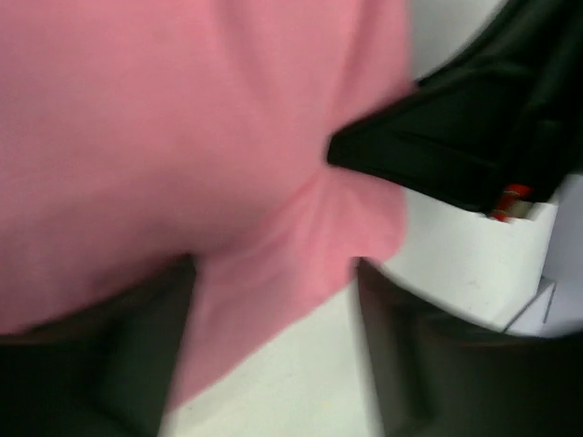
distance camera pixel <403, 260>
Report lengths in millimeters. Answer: 290 mm
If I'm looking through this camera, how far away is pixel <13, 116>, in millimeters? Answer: 113 mm
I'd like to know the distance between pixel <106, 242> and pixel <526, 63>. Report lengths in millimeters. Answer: 182 mm
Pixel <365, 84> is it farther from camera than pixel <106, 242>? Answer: yes
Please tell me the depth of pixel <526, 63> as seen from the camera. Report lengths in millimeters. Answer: 149 mm
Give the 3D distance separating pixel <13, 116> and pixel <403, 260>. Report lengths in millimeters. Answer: 258 mm
